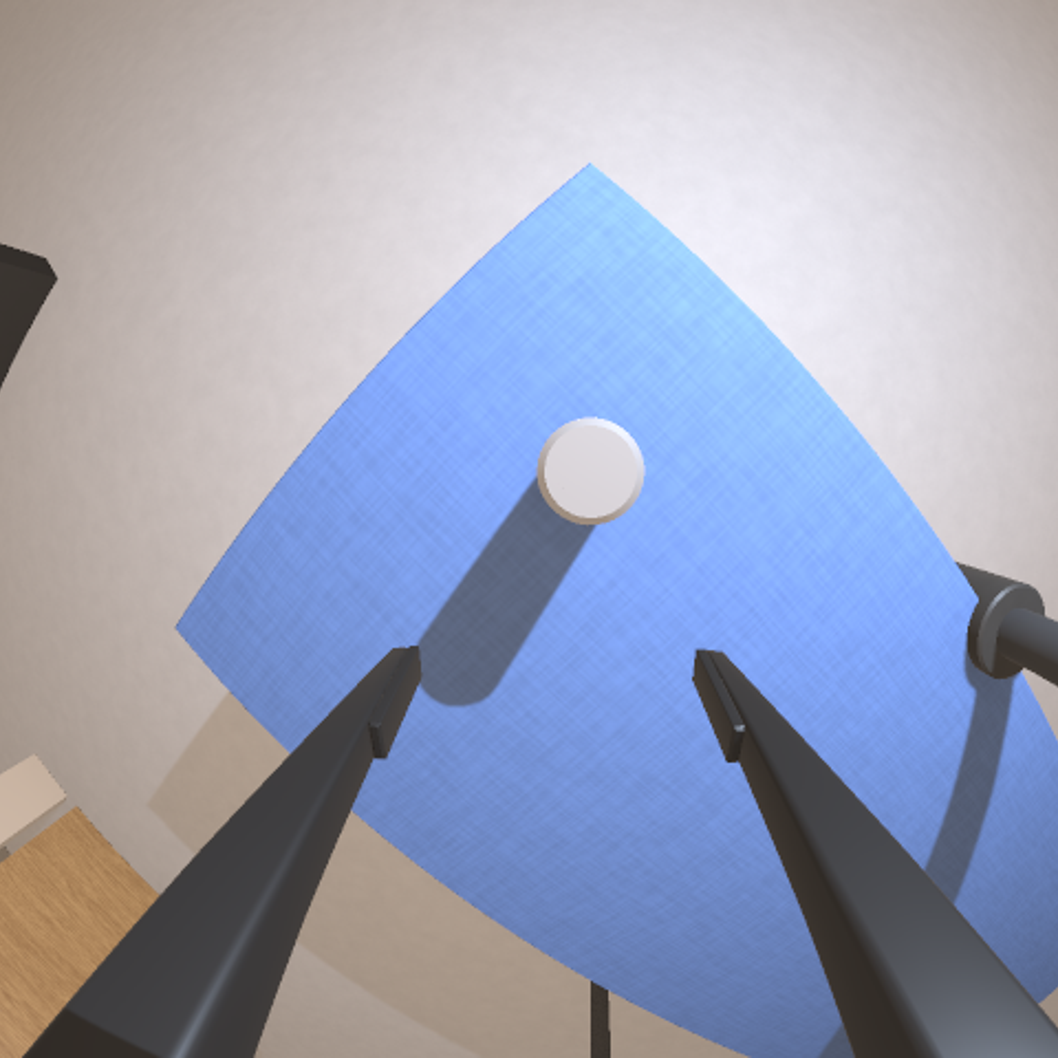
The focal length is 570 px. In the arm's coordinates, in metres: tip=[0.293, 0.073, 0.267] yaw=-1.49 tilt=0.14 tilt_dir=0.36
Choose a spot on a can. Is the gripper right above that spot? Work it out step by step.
Can: at (589, 470)
Going straight down, the gripper lands at: (575, 513)
Error right in the picture ≈ 0.008 m
Error up in the picture ≈ 0.033 m
Picture right, in the arm's axes = (cos(yaw), sin(yaw)) = (cos(-1.49), sin(-1.49)) = (0.081, -0.997)
Picture up, in the arm's axes = (-sin(yaw), cos(yaw)) = (0.997, 0.081)
Move = error right × picture right + error up × picture up = 0.008 × (0.081, -0.997) + 0.033 × (0.997, 0.081) = (0.034, -0.005) m
New position = tip + move = (0.293, 0.073) + (0.034, -0.005) = (0.327, 0.068) m
Length of the move = √(0.034² + (-0.005)²) = 0.034 m
Lined up (within 0.02 m)? 0.034 ≥ 0.02, so no
